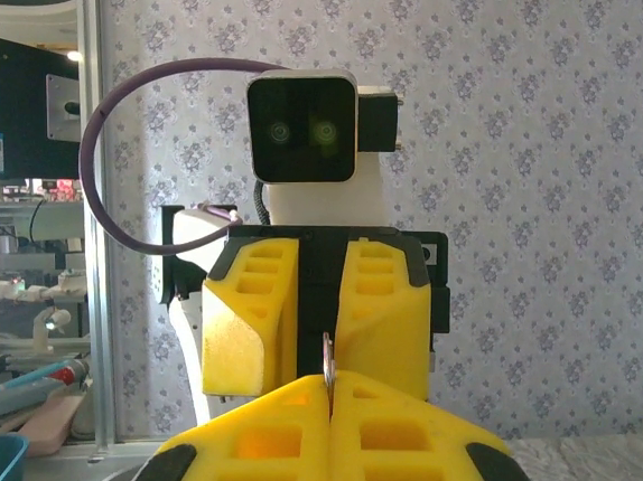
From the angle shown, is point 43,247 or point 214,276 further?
point 43,247

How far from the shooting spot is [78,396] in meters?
0.866

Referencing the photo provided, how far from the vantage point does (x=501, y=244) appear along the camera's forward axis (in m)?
0.780

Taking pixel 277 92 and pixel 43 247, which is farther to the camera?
pixel 43 247

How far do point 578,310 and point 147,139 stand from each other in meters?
0.825

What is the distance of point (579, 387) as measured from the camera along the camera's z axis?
0.823 m

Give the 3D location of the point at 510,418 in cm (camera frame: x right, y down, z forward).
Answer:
(35.3, 33.4, 81.7)

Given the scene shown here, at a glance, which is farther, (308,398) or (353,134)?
(353,134)

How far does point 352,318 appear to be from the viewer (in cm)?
10.8

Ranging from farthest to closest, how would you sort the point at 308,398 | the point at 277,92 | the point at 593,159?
1. the point at 593,159
2. the point at 277,92
3. the point at 308,398

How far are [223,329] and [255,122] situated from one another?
89mm

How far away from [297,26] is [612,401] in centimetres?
90.1

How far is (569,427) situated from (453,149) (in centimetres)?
57.7

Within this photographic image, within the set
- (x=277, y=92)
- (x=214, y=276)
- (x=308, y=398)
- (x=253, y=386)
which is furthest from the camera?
(x=277, y=92)

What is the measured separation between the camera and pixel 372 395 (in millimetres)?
81

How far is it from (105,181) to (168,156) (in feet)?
0.362

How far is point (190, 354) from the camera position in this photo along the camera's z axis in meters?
0.495

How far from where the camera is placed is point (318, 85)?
162 mm

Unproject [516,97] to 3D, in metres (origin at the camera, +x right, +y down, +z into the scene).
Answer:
(0.343, -0.251, 0.755)

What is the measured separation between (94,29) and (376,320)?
2.488ft

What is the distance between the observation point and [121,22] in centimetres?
70.0

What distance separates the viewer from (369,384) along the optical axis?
85mm

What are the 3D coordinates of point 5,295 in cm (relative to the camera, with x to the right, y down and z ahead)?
(-78.6, 13.8, 108.6)
